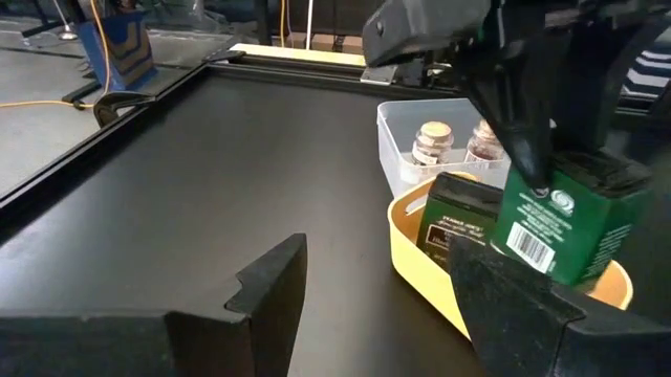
[INFO] measured depth of the dark green jar at (x=567, y=219): 16 cm
[INFO] measured depth of point (x=314, y=117): 50 cm
[INFO] viewer distance to point (x=47, y=17): 339 cm
[INFO] point-to-point distance point (x=274, y=167)–the dark green jar at (x=567, y=219): 31 cm
[INFO] point (x=535, y=221) depth value: 18 cm
[INFO] greater camera distance (point (x=274, y=167), point (x=175, y=111)): point (x=175, y=111)
